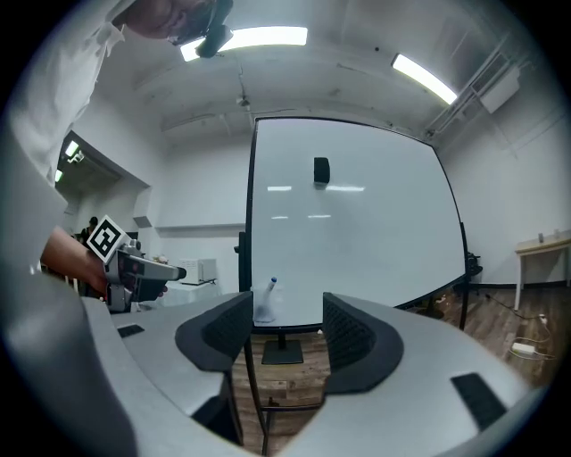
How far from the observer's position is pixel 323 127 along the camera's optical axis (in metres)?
0.560

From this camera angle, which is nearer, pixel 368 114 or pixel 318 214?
pixel 318 214

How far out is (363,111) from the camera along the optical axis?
66.02 inches

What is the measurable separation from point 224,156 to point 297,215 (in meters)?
2.137

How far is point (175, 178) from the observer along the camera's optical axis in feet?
6.117

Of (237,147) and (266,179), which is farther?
(237,147)

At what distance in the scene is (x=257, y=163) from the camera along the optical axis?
501mm

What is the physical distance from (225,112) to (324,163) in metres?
2.190

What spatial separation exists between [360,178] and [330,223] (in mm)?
247

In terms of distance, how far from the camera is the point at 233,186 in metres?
1.846

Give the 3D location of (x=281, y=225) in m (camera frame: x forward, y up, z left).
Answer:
(0.450, 0.008, 0.017)

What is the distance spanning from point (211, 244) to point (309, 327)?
1.766 m

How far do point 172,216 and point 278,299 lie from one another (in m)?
2.249

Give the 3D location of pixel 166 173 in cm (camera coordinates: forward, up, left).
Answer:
(188.3, 98.7, 219.2)

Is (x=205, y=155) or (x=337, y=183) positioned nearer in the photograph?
(x=337, y=183)

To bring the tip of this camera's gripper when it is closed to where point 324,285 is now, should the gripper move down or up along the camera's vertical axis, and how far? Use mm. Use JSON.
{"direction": "down", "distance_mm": 134}

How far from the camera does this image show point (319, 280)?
1.360 feet

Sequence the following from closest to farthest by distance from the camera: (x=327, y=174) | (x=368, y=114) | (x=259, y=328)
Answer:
(x=259, y=328) → (x=327, y=174) → (x=368, y=114)

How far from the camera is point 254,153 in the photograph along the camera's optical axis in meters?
0.514

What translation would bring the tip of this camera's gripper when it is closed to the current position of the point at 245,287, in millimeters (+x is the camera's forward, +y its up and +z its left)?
(295, -140, 123)

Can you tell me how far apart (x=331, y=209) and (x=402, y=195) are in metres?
0.381

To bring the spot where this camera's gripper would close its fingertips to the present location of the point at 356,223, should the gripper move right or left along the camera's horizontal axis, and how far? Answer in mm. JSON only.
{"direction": "right", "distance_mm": 261}

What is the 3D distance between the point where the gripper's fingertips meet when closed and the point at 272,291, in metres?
0.334

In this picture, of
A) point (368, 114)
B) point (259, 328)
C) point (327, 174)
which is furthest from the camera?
point (368, 114)

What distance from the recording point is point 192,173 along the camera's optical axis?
1881 mm

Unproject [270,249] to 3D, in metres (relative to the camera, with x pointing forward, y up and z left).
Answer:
(0.432, -0.071, 0.051)

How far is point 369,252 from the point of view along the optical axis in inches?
17.25
